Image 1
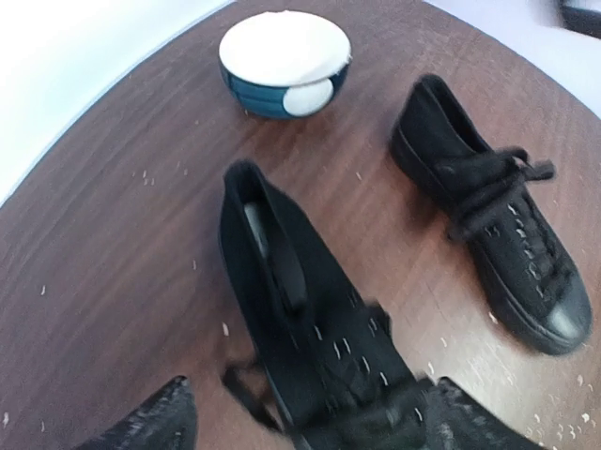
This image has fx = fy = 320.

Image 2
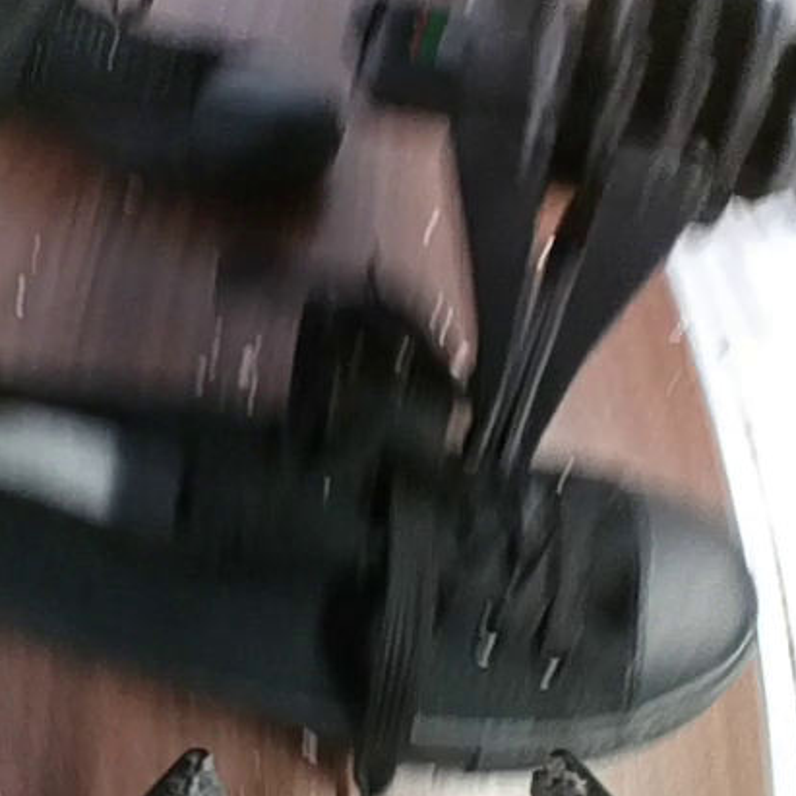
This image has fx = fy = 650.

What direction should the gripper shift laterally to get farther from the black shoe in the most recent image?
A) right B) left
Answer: A
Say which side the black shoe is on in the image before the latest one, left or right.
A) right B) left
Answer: A
